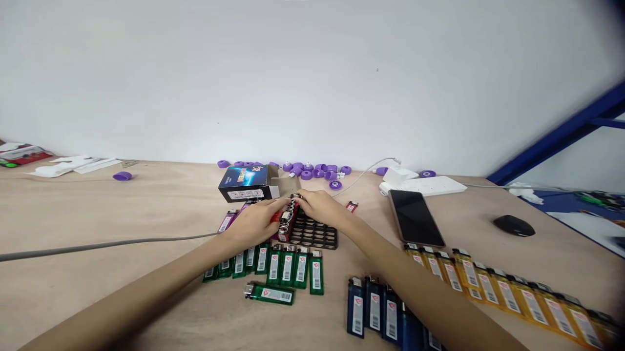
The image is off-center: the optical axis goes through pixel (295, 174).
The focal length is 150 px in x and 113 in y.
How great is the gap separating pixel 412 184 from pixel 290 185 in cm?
37.0

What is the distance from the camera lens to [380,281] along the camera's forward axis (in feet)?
0.812

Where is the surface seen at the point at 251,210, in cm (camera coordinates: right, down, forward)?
(-7.6, 8.3, 26.0)

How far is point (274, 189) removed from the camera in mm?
398

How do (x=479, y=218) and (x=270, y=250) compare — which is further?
(x=479, y=218)

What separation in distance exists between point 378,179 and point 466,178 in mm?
328

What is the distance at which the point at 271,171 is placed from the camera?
0.501m

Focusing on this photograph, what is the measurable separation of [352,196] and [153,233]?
0.510 metres

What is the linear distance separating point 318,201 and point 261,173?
20.1 centimetres

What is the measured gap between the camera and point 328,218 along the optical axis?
0.908 feet

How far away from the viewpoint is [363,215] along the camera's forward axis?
0.382 m

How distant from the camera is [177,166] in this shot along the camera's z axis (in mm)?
611

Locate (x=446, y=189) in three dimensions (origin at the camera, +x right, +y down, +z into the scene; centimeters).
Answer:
(43.6, 5.9, 43.6)

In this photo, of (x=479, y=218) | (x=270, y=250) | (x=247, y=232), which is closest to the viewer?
(x=247, y=232)

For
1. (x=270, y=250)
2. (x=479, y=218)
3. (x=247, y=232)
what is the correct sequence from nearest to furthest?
(x=247, y=232)
(x=270, y=250)
(x=479, y=218)

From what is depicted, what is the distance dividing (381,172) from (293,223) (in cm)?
37.9

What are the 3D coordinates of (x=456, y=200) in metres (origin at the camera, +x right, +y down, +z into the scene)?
(0.450, 0.098, 0.422)

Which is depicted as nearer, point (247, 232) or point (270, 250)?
point (247, 232)

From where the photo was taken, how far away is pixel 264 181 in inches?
15.28

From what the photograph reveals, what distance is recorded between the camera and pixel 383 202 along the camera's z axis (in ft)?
1.376

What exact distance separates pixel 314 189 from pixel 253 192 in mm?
185

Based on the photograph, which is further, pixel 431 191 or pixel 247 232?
pixel 431 191

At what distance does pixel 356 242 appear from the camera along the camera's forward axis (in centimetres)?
24.4
